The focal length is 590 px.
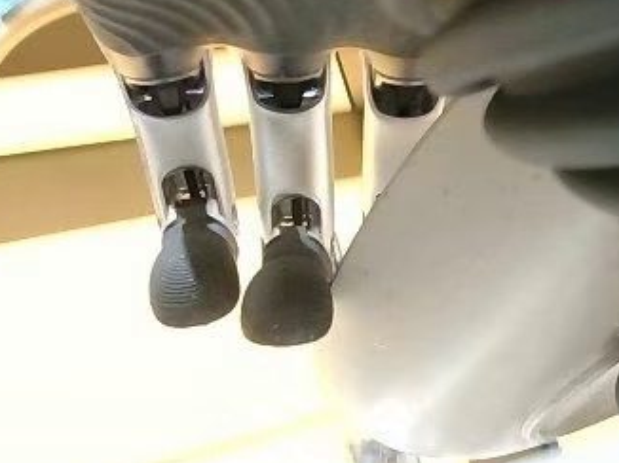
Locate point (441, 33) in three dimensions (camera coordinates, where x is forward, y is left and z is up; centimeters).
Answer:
(6.8, -1.4, 2.1)

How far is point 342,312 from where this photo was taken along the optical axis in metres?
0.12

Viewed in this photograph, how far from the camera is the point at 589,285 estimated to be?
3.49 inches

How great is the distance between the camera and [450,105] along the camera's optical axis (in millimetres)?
92

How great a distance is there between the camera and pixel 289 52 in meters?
0.09

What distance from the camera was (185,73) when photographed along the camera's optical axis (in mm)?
116

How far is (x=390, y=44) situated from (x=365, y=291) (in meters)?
0.04

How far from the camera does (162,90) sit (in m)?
0.12

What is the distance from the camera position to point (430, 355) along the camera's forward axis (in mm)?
108

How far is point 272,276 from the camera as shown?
0.381ft

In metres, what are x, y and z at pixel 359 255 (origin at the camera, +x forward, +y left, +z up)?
(0.111, -0.009, -0.005)

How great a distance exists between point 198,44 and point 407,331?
0.196 ft

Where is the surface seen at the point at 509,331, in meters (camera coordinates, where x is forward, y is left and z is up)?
(0.098, -0.034, -0.017)

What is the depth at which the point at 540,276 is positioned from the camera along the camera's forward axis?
91 millimetres

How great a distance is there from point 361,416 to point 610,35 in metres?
0.09

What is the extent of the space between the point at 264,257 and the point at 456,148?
0.167 feet

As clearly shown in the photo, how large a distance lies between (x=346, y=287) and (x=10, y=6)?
124mm
